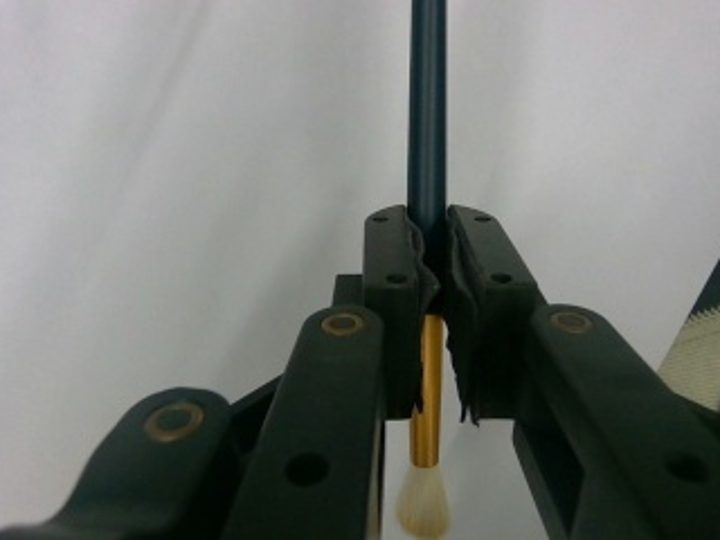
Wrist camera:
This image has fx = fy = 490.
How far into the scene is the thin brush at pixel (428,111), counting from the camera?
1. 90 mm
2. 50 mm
1
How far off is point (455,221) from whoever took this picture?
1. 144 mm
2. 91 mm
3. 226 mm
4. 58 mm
2
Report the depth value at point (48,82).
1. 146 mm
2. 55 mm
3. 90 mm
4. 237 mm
1
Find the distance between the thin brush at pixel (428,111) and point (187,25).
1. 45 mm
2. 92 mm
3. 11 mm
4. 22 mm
2
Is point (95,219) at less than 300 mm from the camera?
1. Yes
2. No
1
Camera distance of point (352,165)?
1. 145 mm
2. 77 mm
1
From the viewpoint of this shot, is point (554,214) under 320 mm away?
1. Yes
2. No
1
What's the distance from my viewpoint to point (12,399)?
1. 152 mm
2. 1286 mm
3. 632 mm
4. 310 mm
1
